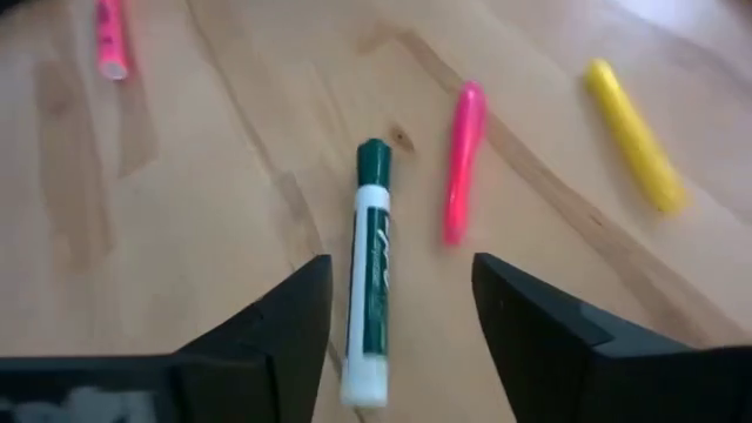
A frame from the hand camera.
Which horizontal direction in the image must a gripper holding the white-barrelled green marker at (x=370, y=270) go to deliver it to the yellow marker at (x=636, y=134), left or right?
A) right B) left
A

After a quarter turn counterclockwise, is the pink marker at (x=462, y=159) above or below the yellow marker at (x=636, y=134)?
A) below B) above
A

